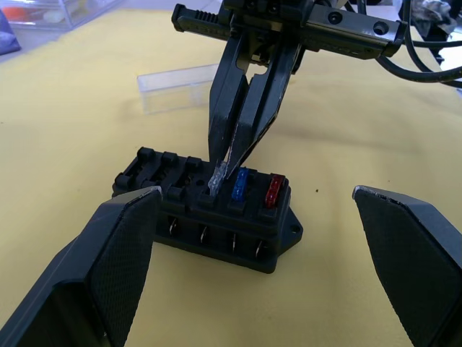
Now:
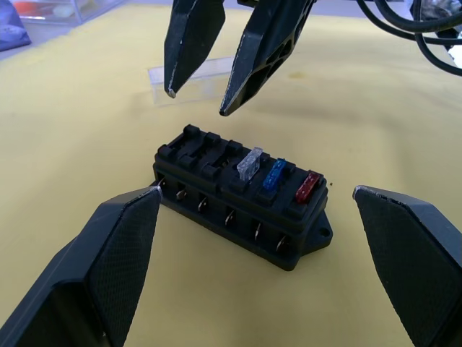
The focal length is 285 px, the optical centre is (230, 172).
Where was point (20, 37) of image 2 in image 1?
[10, 43]
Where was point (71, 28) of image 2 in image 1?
[62, 33]
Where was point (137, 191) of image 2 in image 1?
on the gripper
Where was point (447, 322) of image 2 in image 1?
on the gripper
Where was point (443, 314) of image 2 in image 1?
on the gripper
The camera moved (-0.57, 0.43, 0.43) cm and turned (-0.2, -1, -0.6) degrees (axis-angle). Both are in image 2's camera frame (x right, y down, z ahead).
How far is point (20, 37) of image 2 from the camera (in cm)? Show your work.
Same point in image 1: (10, 43)
Lens distortion: small
With the camera's turn undone = (10, 43) rotated by (0.2, 1, 0.6) degrees = (19, 41)
Shift in y = 41 - 37 = 4 px, too small to triangulate
Depth by eye ≈ 40.4 cm
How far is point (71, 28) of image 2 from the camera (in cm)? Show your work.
Same point in image 1: (62, 33)
Lens distortion: small
With the camera's turn undone = (62, 33) rotated by (0.2, 1, 0.6) degrees = (70, 31)
Shift in y = 31 - 28 = 3 px, too small to triangulate
Depth by eye ≈ 47.3 cm
